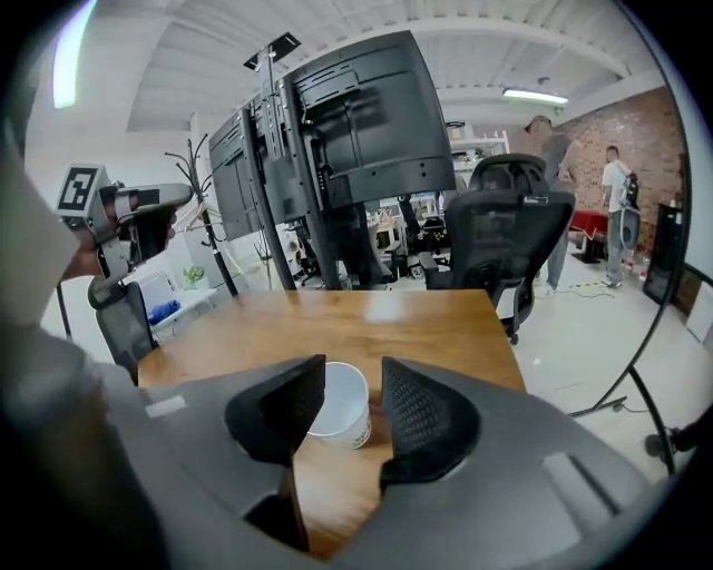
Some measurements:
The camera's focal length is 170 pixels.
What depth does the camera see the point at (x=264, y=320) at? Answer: Approx. 44.6 cm
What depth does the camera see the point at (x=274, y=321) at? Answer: Approx. 42.9 cm
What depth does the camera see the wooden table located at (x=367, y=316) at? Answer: Approx. 36.5 cm
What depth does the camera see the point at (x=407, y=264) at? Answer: Approx. 205.3 cm
